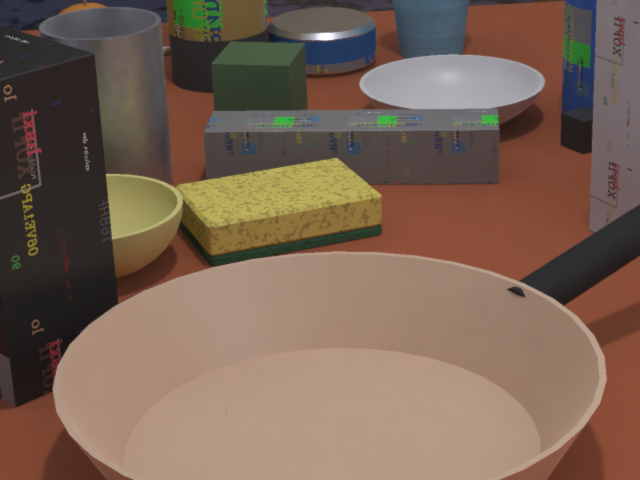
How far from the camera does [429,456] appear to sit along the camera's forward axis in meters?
0.70

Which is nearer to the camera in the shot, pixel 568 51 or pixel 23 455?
pixel 23 455

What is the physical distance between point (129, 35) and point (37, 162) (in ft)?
0.79

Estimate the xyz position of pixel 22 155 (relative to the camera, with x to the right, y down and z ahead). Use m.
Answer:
(-0.136, -0.039, 0.727)

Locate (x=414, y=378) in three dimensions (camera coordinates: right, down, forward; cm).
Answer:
(4.5, 6.7, 76.8)

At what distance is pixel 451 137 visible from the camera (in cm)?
99.9

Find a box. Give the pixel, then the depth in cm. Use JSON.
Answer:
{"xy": [360, 143], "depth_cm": 100.5}

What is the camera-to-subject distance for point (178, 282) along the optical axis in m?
0.78

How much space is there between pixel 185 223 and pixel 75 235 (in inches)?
7.32

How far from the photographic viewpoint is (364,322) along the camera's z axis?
31.51 inches

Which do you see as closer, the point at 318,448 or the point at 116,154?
the point at 318,448

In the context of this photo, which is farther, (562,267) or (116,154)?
(116,154)

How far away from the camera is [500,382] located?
75.7cm

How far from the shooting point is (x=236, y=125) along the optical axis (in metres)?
1.02

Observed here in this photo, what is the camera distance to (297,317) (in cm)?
80.1

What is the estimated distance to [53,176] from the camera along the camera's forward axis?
0.74 meters

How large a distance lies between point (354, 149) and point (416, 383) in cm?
27.6

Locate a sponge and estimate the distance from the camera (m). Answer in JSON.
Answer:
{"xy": [278, 211], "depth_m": 0.911}

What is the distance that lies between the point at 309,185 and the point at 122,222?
11.3 centimetres
